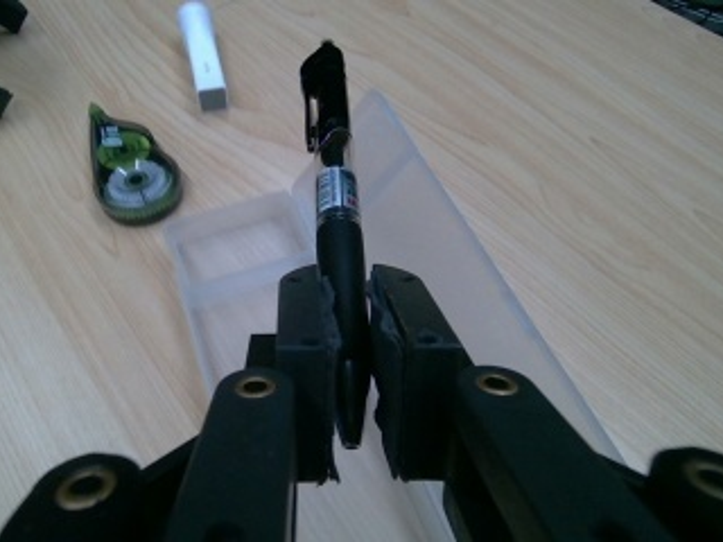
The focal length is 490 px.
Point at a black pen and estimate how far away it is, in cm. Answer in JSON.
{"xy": [342, 267], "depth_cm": 10.4}
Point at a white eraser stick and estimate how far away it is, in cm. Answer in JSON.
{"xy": [213, 86], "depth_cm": 31.3}
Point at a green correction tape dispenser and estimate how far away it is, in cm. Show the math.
Position in the image: (136, 172)
Edges: (94, 167), (168, 158)
Apparent span = sqrt((168 - 94)^2 + (167 - 158)^2) = 75 px
True span ≈ 4.2 cm
Depth = focal length * true span / apparent span = 490 * 4.2 / 75 = 27.4 cm
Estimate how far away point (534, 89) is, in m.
0.352
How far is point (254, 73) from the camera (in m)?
0.351
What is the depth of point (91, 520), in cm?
5.1
